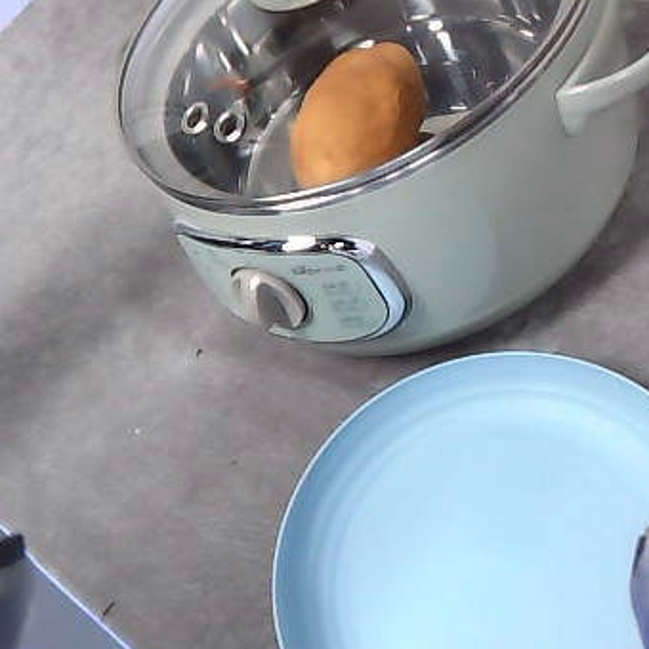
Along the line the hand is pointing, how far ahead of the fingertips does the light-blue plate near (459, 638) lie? about 19.5 centimetres
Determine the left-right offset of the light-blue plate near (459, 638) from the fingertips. right by 5.4 centimetres
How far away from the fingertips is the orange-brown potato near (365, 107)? about 33.7 centimetres
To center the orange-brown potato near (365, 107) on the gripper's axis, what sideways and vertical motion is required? right by 1.5 centimetres, up by 5.0 centimetres
